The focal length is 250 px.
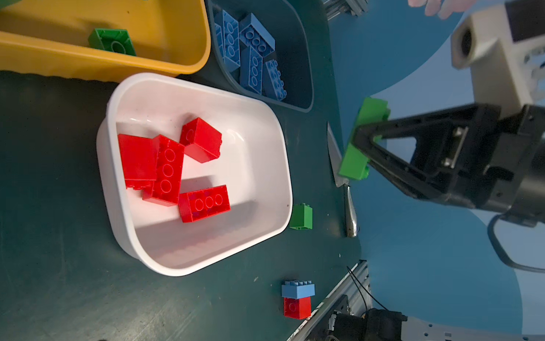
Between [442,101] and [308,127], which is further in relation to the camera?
[442,101]

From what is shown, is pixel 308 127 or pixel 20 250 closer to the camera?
pixel 20 250

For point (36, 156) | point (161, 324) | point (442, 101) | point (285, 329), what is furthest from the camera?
point (442, 101)

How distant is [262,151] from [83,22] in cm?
24.0

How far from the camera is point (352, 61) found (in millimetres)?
792

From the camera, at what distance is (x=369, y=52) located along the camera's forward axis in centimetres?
77.2

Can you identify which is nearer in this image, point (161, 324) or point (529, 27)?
point (529, 27)

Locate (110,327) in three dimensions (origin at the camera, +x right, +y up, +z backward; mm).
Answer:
(-146, -132, -191)

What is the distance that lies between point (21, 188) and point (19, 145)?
3.1 centimetres

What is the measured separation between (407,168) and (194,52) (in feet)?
0.745

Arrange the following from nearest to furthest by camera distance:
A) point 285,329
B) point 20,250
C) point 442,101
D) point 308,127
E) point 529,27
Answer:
1. point 20,250
2. point 529,27
3. point 285,329
4. point 308,127
5. point 442,101

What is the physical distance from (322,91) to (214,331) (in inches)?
23.14

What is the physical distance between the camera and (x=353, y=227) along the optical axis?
2.263ft

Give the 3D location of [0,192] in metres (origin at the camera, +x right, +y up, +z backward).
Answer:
(-0.196, -0.014, -0.151)

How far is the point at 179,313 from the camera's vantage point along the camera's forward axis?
250mm

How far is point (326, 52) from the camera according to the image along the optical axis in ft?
2.492

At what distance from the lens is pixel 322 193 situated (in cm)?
61.0

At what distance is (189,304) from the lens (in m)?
0.263

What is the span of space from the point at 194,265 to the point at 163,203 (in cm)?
7.7

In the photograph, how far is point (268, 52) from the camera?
451 mm

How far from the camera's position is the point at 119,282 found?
0.672 ft

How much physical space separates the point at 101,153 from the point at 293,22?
384 millimetres

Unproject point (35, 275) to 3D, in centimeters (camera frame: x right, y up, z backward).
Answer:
(-18.1, -7.4, -15.6)
